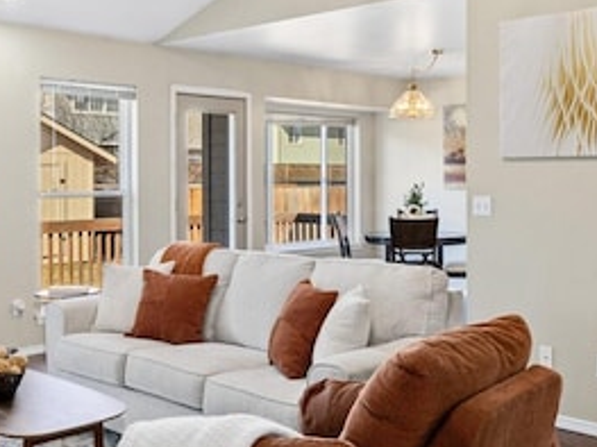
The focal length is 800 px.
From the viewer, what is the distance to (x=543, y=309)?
164 inches

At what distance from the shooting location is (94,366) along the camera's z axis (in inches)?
156

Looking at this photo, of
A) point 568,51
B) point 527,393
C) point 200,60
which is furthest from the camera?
point 200,60

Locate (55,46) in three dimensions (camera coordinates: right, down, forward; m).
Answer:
(-1.80, -1.32, 5.84)

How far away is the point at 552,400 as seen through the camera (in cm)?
204

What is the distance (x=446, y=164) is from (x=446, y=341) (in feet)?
22.4

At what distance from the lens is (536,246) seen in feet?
13.7

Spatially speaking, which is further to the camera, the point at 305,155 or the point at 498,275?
the point at 305,155

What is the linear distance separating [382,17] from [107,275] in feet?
8.05

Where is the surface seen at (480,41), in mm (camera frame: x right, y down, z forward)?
(993, -996, 4298)

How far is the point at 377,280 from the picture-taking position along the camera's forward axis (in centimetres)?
359

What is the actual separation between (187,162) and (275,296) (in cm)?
305

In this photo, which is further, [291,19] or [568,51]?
[291,19]

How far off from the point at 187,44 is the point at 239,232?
1.77m

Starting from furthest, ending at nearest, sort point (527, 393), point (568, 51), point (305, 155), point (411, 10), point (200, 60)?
1. point (305, 155)
2. point (200, 60)
3. point (411, 10)
4. point (568, 51)
5. point (527, 393)

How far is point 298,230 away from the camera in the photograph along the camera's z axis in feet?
28.0

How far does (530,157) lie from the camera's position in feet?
13.6

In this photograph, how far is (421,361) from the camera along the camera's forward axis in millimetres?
1765

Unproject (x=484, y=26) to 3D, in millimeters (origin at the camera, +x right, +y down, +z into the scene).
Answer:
(1012, -1077, 4269)

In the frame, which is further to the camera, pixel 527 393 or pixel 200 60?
pixel 200 60

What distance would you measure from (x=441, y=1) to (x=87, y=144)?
3021 mm

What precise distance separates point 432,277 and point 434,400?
70.4 inches

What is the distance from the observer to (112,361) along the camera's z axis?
386 cm
